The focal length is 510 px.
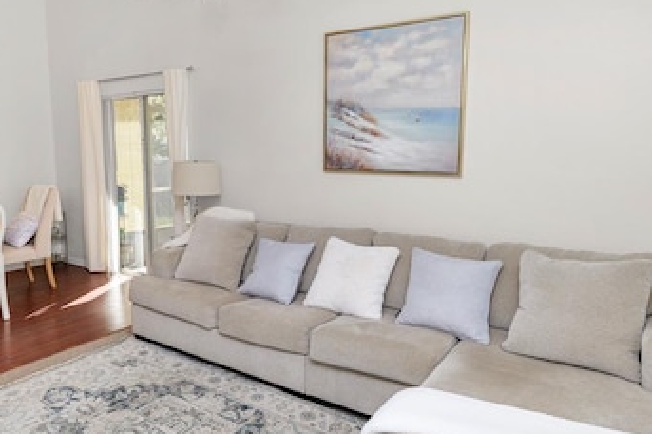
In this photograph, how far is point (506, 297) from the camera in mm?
2851

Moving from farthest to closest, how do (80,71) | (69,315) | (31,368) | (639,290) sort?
(80,71) > (69,315) > (31,368) > (639,290)

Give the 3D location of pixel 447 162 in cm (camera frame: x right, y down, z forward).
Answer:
(75, -35, 343)

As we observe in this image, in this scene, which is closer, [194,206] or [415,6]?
[415,6]

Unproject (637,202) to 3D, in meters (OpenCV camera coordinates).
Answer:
(1.64, -0.08, 2.99)

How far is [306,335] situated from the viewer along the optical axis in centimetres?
276

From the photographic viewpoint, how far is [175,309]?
126 inches

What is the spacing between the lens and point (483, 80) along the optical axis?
3267 millimetres

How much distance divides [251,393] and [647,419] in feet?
5.87

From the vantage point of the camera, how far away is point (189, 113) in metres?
4.48

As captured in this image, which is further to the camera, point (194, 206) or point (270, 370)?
point (194, 206)

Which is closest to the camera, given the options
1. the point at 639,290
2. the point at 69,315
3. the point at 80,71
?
the point at 639,290

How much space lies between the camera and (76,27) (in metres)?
5.11

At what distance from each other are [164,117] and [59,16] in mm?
1817

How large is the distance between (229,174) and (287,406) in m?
2.24

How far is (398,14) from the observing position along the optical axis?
11.4 ft

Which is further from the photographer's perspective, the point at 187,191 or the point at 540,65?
the point at 187,191

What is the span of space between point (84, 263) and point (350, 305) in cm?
391

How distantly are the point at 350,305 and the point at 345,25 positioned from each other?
1.98 m

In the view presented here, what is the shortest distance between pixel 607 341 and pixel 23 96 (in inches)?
224

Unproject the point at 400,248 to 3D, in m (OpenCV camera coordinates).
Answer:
(0.42, 0.19, 3.21)

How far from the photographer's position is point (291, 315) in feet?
9.48

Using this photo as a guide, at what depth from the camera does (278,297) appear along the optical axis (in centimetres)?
316
